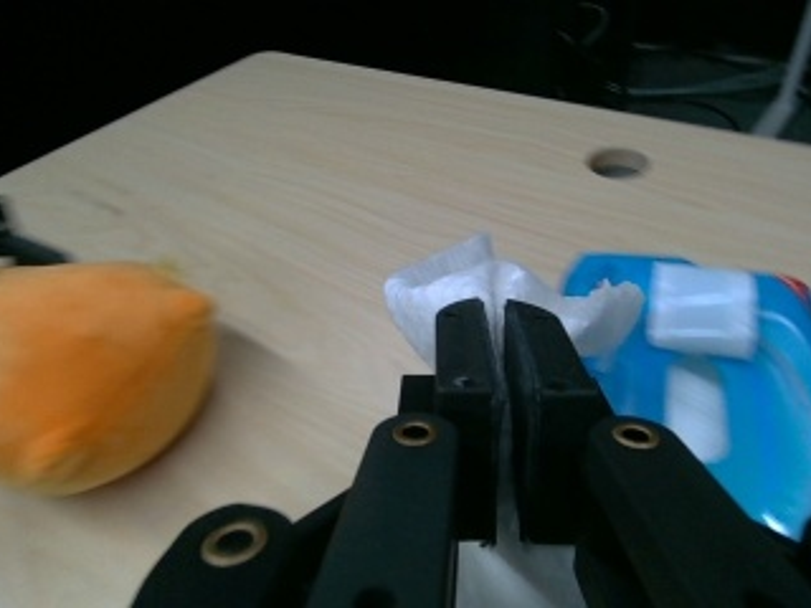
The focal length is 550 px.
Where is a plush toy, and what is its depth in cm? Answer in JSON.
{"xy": [67, 348], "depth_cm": 24.0}
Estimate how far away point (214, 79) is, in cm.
70.5
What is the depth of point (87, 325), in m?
0.247
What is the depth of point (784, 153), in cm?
43.0
